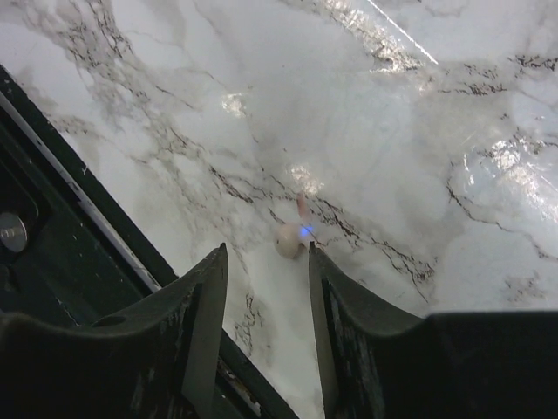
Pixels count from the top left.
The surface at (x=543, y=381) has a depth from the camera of 30 mm.
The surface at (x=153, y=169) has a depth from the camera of 203 mm.
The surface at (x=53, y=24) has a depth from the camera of 207 mm.
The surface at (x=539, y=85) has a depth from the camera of 133 mm.
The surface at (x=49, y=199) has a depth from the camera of 239 mm.
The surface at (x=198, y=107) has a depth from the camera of 185 mm.
